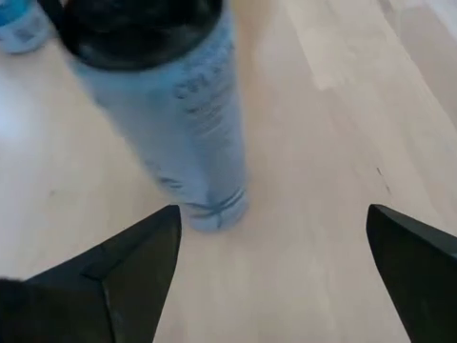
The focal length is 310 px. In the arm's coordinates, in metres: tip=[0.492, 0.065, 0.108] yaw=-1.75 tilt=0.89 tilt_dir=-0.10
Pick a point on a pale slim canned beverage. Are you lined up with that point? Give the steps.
Pale slim canned beverage: at (12, 19)
Spot straight below the gripper: (276, 282)
Error right in the image ≈ -0.234 m
Error up in the image ≈ 0.224 m
Image right, in the arm's axes = (cos(yaw), sin(yaw)) = (cos(-1.75), sin(-1.75)) = (-0.178, -0.984)
Image up, in the arm's axes = (-sin(yaw), cos(yaw)) = (0.984, -0.178)
Move = error right · image right + error up · image up = -0.234 · (-0.178, -0.984) + 0.224 · (0.984, -0.178) = (0.262, 0.190) m
Goal = tip + move = (0.492, 0.065) + (0.262, 0.190) = (0.754, 0.255) m
Distance to move = √(0.262² + 0.190²) = 0.324 m
Lined up (within 0.02 m)? 0.324 ≥ 0.02, so no
